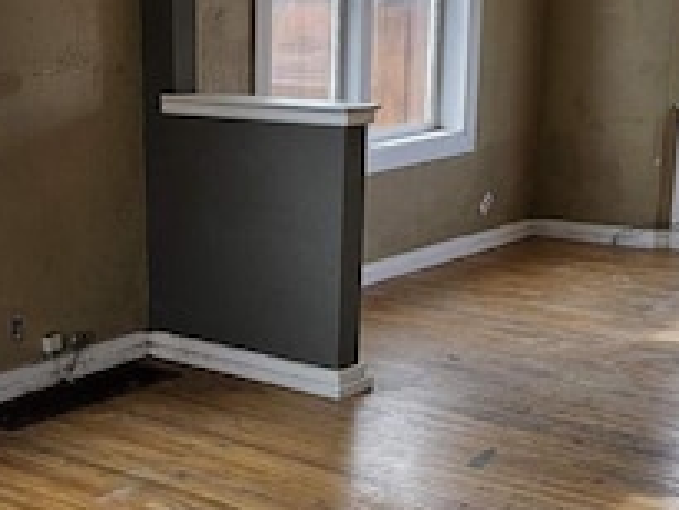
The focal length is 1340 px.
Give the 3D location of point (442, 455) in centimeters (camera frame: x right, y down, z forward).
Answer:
(31, 62, 412)

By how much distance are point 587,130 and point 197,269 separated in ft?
10.5

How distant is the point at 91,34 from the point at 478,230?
300 centimetres

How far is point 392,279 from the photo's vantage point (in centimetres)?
647

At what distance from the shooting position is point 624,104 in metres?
7.34

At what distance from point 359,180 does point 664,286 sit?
245 cm

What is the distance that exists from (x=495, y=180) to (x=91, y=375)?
307 cm

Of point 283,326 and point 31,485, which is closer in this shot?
point 31,485

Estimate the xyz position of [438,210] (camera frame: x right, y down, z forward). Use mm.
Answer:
(490, -220, 6823)

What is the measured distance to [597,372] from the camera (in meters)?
5.03

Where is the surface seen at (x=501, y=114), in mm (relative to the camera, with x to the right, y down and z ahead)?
(844, -737, 7219)

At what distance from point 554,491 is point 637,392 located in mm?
1052

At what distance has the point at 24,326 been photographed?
4.61 meters

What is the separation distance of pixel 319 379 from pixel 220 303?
1.72ft

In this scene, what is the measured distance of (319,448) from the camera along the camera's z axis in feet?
13.6

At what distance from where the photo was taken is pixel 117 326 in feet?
16.5

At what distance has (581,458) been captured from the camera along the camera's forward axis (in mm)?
4136

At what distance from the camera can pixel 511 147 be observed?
737 centimetres

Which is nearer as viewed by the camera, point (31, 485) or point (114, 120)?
point (31, 485)

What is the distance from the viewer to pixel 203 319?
4999 millimetres
